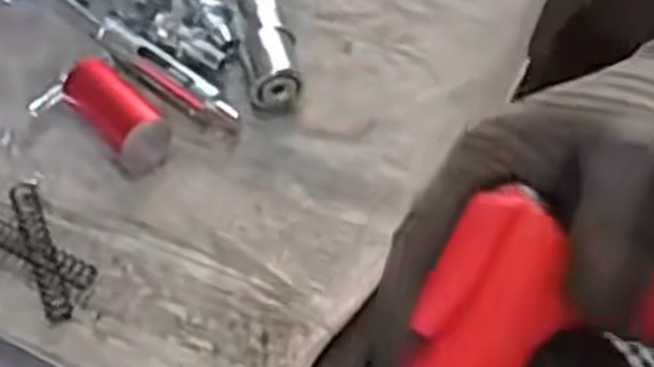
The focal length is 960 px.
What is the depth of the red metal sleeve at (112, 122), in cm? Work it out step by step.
Endpoints: (77, 61), (160, 165)
Physical size ≈ 6.8 cm
Apparent size = √((160 - 77)² + (165 - 61)²) = 133 px
Distance from the camera = focal length × physical size / apparent size = 960 × 6.8 / 133 = 49.1 cm
